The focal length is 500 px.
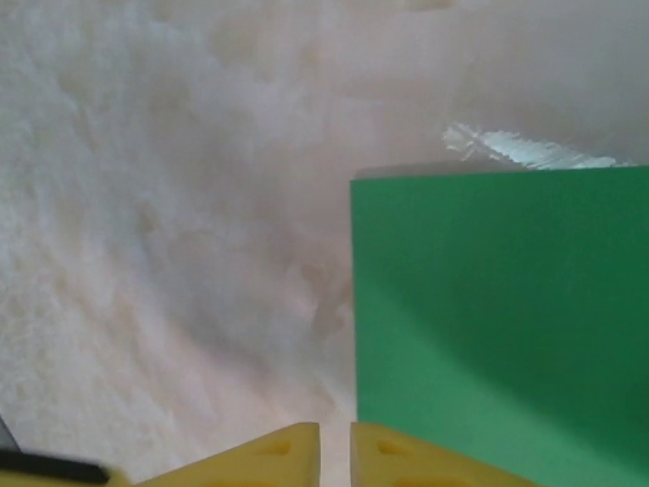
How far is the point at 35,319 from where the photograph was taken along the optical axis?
1.065 feet

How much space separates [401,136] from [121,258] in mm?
158

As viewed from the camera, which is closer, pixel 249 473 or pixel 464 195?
pixel 249 473

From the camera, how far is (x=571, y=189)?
0.092 metres

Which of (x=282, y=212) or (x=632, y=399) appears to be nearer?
(x=632, y=399)

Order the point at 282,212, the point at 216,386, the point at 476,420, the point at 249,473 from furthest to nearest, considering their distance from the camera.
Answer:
the point at 216,386, the point at 282,212, the point at 476,420, the point at 249,473

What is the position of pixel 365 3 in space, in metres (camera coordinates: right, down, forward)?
(0.010, -0.057, 0.117)

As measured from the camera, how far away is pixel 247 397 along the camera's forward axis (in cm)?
17.3

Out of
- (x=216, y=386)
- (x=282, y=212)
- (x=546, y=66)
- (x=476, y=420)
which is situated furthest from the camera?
(x=216, y=386)

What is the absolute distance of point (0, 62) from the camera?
11.61 inches

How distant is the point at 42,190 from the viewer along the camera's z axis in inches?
11.03

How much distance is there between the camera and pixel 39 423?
0.354 metres

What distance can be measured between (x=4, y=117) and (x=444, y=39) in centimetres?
30.0

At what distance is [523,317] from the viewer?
0.332ft

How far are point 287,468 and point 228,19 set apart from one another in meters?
0.131

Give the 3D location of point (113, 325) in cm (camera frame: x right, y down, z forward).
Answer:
(-10.3, 4.0, 24.2)

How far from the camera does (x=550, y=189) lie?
9.4 centimetres

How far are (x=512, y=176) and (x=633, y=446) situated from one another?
0.056 metres

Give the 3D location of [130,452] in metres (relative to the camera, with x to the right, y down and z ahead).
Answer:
(-0.100, 0.108, 0.252)

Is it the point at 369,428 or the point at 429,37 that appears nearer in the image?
the point at 369,428

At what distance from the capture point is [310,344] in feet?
0.483

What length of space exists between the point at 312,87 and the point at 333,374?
0.262ft
